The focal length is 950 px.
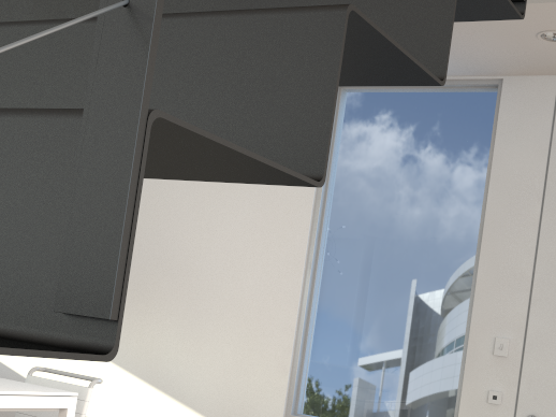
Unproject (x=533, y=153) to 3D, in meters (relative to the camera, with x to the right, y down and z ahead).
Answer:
(1.02, -0.22, 3.80)

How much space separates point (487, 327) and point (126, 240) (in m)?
3.30

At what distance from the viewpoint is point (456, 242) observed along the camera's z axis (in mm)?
3963

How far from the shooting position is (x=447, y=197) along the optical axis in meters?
4.03

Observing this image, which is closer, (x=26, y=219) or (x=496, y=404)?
(x=26, y=219)

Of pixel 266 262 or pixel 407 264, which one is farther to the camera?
pixel 266 262

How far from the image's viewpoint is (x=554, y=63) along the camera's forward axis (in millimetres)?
3684

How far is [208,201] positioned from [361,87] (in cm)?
90

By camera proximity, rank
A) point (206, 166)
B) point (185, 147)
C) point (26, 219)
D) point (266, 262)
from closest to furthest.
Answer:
point (26, 219), point (185, 147), point (206, 166), point (266, 262)

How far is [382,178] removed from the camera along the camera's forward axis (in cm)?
420

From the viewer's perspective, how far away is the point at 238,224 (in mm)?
4449

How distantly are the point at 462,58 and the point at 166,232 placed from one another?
1682mm

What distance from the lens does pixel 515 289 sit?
3.73 meters

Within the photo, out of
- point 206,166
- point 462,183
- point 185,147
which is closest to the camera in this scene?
point 185,147

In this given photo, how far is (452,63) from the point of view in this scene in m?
3.88

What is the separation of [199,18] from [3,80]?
0.26 meters

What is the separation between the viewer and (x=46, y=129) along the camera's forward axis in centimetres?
69

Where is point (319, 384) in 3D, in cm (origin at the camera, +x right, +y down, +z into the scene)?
(18, 78, 416)

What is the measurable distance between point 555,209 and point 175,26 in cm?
299

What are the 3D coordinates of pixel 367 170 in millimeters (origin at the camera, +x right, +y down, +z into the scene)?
(398, -167, 4240)

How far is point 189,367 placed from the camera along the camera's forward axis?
175 inches

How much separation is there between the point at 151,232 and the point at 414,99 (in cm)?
144

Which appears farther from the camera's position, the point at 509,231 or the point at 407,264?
the point at 407,264
